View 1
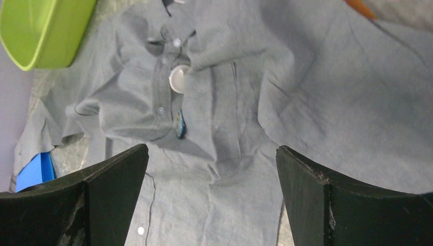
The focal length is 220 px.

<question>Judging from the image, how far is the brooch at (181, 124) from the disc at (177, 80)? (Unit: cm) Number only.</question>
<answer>6.2</answer>
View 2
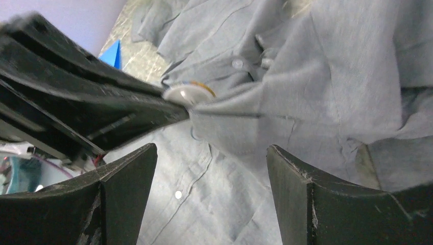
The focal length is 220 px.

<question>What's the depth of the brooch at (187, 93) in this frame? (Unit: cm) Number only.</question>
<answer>16.7</answer>
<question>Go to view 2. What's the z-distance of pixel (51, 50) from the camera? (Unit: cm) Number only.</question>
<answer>14.3</answer>
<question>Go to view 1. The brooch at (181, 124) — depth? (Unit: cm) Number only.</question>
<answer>31.2</answer>
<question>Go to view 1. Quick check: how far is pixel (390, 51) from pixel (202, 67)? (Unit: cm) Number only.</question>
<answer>18.9</answer>
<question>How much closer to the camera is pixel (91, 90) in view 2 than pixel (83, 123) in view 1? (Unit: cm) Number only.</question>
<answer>30.6</answer>
